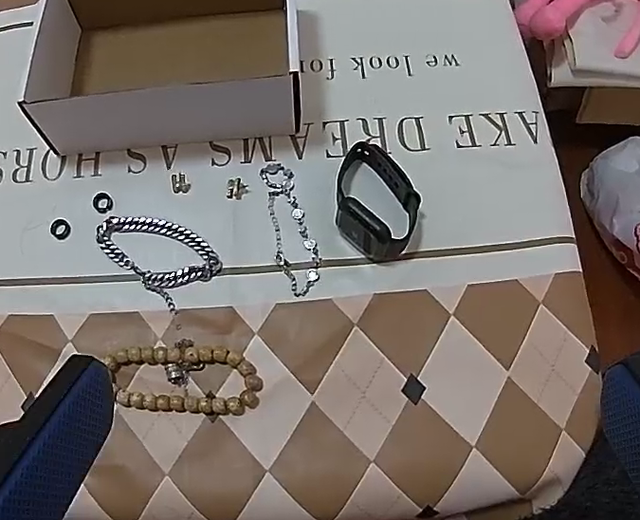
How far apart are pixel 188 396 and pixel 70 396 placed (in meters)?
0.251

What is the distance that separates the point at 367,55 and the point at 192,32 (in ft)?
0.453

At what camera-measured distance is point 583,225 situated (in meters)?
0.853

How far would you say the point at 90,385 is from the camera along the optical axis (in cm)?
10.4

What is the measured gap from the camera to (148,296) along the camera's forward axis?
0.362 meters

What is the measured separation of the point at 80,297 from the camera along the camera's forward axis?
1.182ft

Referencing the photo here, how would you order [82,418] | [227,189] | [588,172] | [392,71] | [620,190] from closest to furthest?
[82,418]
[227,189]
[392,71]
[620,190]
[588,172]

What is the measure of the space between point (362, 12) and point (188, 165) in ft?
0.609

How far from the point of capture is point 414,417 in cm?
34.1

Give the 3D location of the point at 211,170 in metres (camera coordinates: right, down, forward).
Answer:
(-0.074, -0.060, 0.389)

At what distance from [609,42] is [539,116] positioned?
45.6cm

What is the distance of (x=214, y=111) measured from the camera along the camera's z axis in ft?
1.185

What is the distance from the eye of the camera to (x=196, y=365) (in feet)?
1.137

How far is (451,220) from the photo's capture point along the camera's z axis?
1.246 ft

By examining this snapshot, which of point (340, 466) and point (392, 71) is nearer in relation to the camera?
point (340, 466)

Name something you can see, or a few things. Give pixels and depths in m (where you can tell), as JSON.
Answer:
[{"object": "thick silver chain bracelet", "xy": [158, 251]}, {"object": "thin silver bracelet", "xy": [293, 237]}, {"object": "wooden bead bracelet", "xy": [187, 380]}, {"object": "empty open cardboard box", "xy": [173, 57], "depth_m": 0.415}, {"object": "black smart band", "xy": [376, 209]}, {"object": "cloth-covered table", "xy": [457, 308], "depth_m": 0.361}]

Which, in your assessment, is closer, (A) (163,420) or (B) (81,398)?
(B) (81,398)

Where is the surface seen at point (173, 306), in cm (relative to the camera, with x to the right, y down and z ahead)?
(-9.1, 3.0, 35.9)
